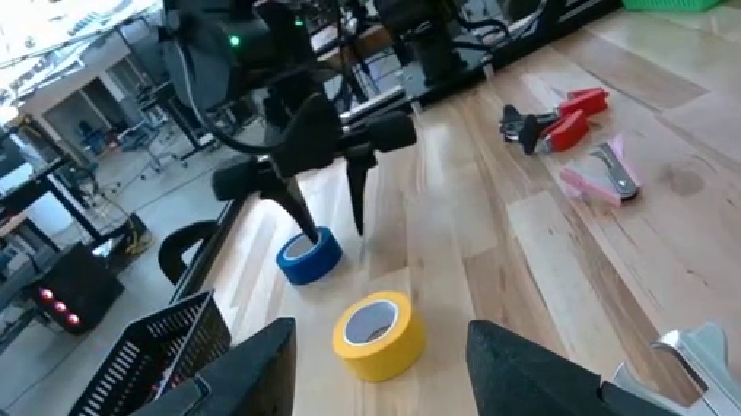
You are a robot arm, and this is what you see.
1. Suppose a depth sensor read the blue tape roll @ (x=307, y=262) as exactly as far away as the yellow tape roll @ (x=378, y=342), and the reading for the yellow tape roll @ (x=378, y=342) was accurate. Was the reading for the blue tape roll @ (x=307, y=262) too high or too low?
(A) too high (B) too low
B
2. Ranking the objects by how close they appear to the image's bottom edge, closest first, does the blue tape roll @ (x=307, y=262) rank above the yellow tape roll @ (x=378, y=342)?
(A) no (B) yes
A
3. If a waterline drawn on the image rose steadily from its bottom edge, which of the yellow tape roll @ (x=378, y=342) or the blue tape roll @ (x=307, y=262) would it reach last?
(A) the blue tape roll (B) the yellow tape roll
A
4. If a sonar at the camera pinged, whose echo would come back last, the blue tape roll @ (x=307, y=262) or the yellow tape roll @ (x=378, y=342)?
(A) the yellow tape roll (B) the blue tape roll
B
